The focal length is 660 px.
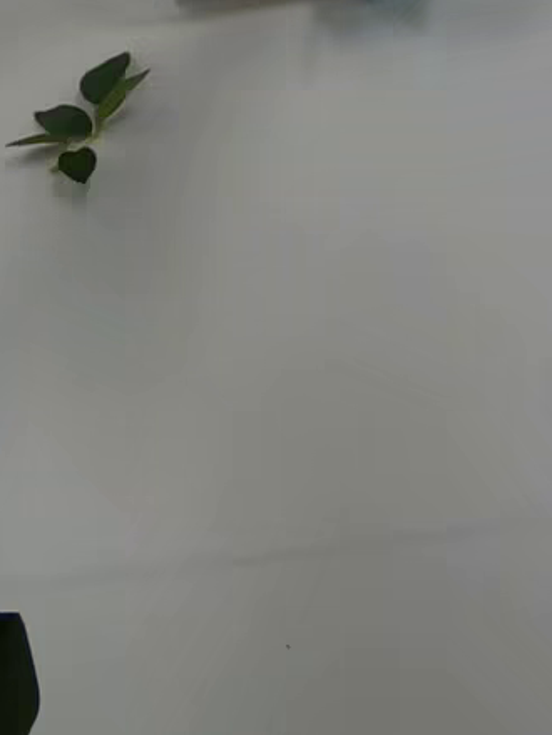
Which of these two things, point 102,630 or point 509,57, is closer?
point 102,630

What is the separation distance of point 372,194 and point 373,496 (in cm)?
21.3

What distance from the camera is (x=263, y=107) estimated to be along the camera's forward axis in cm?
50.4

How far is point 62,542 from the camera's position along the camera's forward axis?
372mm

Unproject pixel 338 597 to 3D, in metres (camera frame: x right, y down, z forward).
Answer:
(0.032, 0.116, 0.344)

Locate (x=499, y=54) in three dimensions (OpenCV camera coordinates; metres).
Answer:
(0.181, -0.254, 0.503)

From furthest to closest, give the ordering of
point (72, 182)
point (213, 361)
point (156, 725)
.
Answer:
point (72, 182) → point (213, 361) → point (156, 725)

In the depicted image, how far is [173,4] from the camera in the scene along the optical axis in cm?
57.5

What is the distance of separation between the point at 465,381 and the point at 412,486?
0.235ft

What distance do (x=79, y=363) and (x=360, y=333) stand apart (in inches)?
6.98

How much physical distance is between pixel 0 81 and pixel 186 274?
0.28 meters

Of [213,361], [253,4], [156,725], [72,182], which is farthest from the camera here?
[253,4]

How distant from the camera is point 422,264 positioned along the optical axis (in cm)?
42.4

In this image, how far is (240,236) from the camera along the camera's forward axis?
1.476ft

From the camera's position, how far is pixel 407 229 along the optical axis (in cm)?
43.8

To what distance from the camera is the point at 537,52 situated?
0.50 meters

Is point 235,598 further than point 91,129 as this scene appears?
No

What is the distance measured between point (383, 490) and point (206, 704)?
136 mm

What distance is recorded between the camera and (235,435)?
38.8 centimetres

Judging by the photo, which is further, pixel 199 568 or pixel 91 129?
pixel 91 129

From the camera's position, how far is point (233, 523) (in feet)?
1.20

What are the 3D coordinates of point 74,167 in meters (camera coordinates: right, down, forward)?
(-0.146, -0.145, 0.471)

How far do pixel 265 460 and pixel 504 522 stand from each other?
133mm
